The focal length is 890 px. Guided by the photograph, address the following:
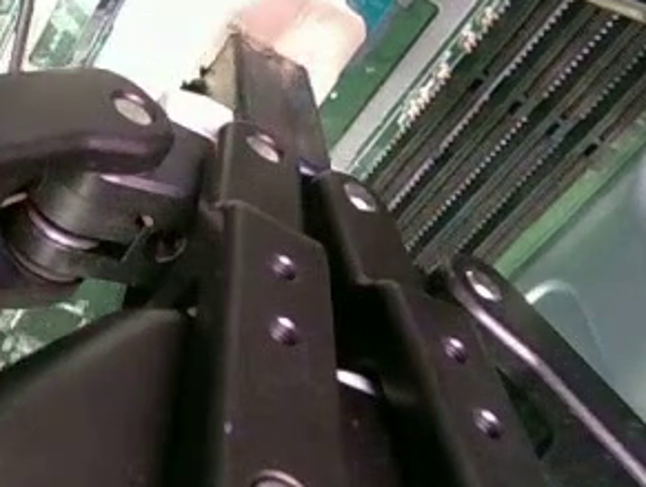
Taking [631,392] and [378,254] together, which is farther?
[631,392]

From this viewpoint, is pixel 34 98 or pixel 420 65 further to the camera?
pixel 420 65

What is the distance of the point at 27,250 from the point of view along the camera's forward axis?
0.344 ft

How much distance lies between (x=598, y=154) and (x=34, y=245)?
13.2 centimetres

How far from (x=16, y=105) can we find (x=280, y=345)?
4.2 centimetres

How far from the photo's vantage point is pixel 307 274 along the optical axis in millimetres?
96

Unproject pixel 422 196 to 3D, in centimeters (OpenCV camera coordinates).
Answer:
(2.1, -1.1, 20.0)

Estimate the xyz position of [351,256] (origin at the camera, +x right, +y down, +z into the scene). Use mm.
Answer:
(3, 2, 113)

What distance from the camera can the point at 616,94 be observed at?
0.19m

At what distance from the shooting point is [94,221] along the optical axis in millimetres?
106

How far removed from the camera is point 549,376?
0.11 m

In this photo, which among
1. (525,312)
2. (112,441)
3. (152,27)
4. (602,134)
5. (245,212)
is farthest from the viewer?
(602,134)

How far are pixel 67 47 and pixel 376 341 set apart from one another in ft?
0.33

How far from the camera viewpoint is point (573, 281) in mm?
205

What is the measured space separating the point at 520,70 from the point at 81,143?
0.363 feet

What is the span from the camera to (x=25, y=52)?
0.553 feet

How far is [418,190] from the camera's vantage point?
19.9cm

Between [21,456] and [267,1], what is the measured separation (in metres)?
0.12

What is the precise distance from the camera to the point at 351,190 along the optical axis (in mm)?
131

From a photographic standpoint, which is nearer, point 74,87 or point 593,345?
point 74,87

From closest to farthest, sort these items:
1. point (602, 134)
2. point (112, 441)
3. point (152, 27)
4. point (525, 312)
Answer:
point (112, 441)
point (525, 312)
point (152, 27)
point (602, 134)

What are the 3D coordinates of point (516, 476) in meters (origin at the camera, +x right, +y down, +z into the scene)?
(0.017, 0.021, 0.085)

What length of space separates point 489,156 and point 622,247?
3.3 cm
